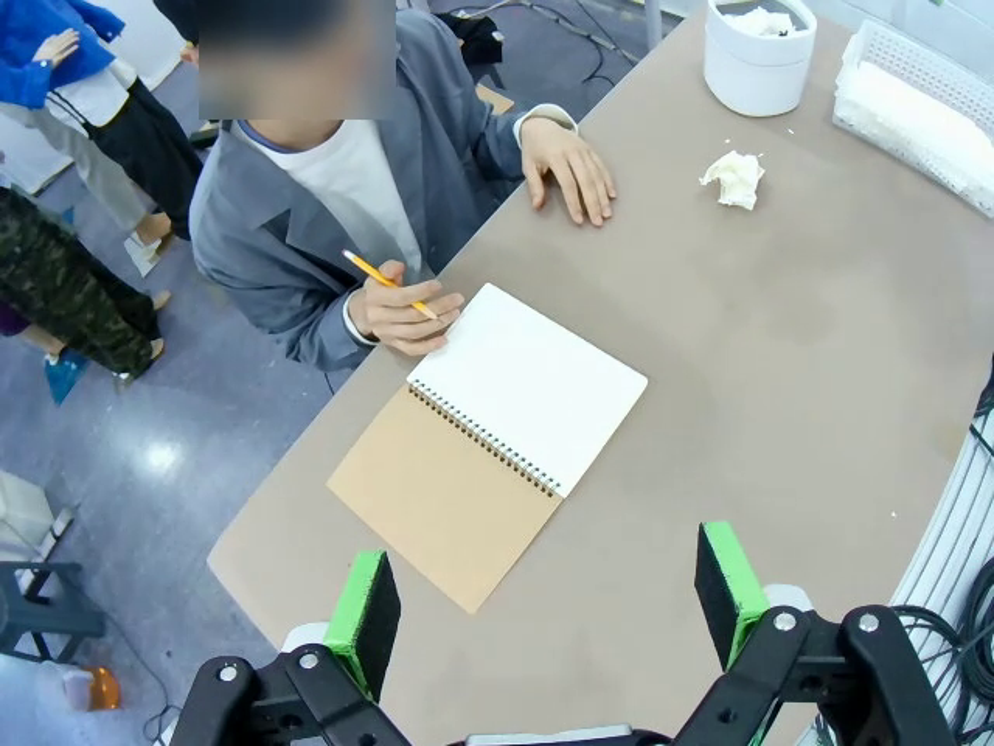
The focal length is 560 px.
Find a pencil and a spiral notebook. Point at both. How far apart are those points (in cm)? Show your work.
Pencil: at (367, 268), depth: about 56.0 cm
Spiral notebook: at (460, 470), depth: about 54.9 cm
Offset across the image: about 22.6 cm
Depth offset = 56.0 - 54.9 = 1.1 cm
Total distance = sqrt(offset across the image^2 + depth offset^2) = sqrt(22.6^2 + 1.1^2) = 22.6 cm
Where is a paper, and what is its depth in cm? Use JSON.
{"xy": [740, 171], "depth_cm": 58.7}
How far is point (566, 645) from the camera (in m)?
0.470
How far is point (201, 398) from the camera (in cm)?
172.8
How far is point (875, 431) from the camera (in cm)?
47.1
